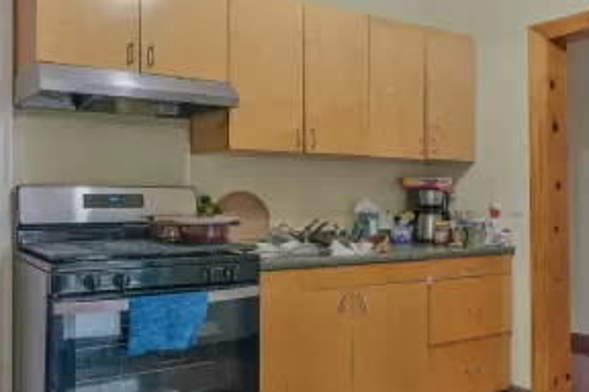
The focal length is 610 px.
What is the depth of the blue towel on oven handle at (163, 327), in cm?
230.3
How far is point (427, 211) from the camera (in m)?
3.707
